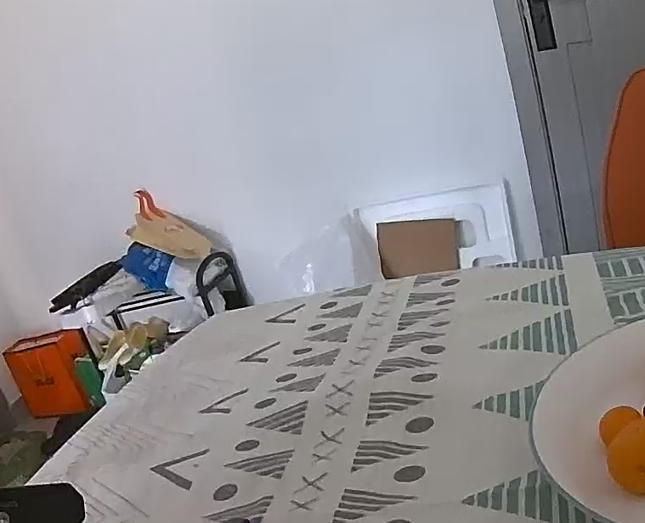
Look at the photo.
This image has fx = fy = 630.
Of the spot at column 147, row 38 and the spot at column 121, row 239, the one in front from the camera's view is the spot at column 147, row 38.
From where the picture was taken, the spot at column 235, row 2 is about 1.87 metres away.
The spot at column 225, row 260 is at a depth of 2.15 metres.
